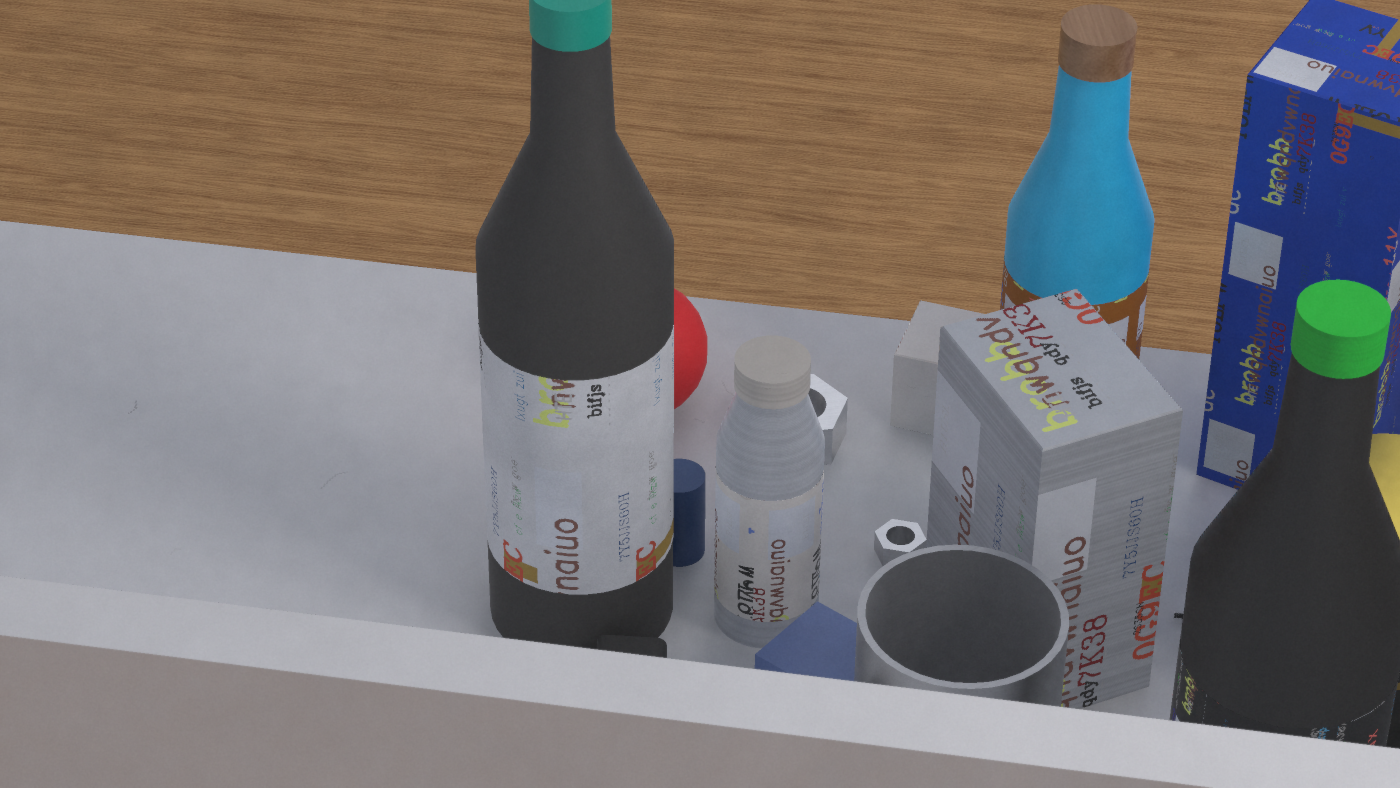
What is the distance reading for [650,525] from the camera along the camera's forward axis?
1.389 meters

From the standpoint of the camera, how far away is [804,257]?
8.892ft

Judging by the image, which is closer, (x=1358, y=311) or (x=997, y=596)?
(x=1358, y=311)

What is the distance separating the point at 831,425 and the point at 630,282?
22.5 cm

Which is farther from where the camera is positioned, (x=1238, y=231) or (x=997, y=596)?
(x=1238, y=231)

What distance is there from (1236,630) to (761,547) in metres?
0.275

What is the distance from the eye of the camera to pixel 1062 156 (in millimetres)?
1396

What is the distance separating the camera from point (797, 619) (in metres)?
1.384

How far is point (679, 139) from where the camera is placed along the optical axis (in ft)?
9.293

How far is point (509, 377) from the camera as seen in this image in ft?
4.383

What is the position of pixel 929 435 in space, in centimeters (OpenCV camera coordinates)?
(10.1, 1.8, 153.6)

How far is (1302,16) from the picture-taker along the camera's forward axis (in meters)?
1.415

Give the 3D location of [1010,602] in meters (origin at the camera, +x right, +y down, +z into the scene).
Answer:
(0.118, 0.079, 1.320)

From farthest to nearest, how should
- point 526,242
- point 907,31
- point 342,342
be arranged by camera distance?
point 907,31, point 342,342, point 526,242

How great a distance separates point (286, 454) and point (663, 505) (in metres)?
0.211

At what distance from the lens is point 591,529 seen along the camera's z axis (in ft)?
4.506

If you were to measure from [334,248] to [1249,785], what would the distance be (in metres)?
1.978
